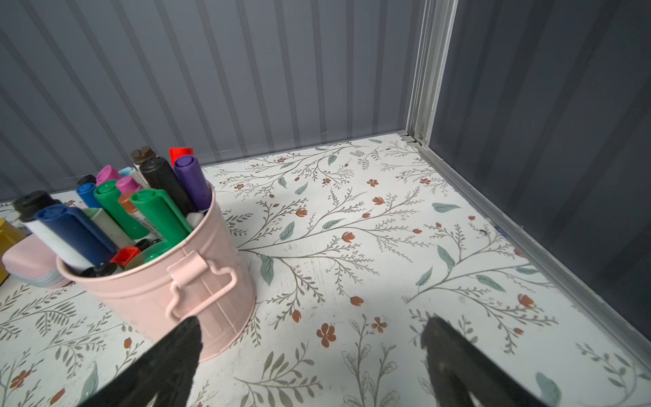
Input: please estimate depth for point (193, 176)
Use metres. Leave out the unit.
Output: 0.153
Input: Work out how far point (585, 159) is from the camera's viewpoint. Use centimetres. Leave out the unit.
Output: 22.1
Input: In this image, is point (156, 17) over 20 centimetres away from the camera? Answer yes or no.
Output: Yes.
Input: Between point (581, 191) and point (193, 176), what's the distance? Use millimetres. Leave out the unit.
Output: 354
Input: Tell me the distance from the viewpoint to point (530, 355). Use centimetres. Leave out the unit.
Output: 17.6
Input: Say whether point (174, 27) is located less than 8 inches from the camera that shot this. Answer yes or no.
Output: No.
